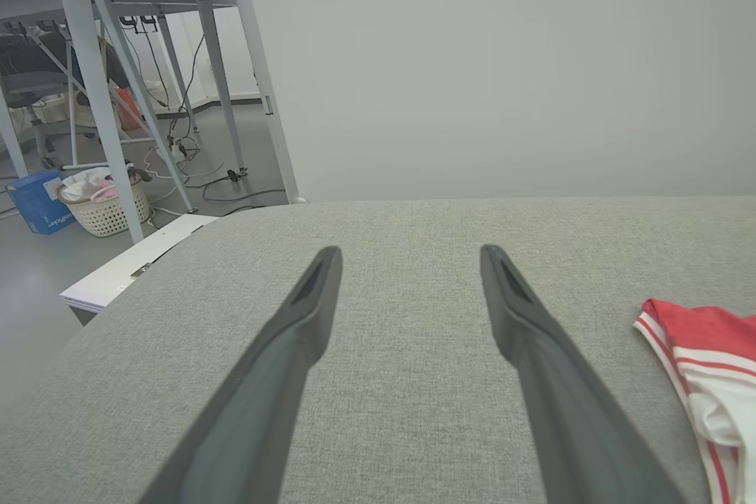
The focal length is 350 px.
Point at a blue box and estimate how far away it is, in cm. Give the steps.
Pixel: (47, 215)
Endpoints: (31, 174), (51, 232)
Span in the image = √((51 − 31)² + (232 − 174)²) = 61 px
Real span ≈ 22.5 cm
Depth = focal length × real span / span in the image = 350 × 22.5 / 61 = 129.1 cm
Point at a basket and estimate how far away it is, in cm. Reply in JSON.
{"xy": [100, 215], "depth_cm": 117.5}
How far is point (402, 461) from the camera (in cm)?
18.9
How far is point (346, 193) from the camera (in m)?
0.745
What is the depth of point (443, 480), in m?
0.179
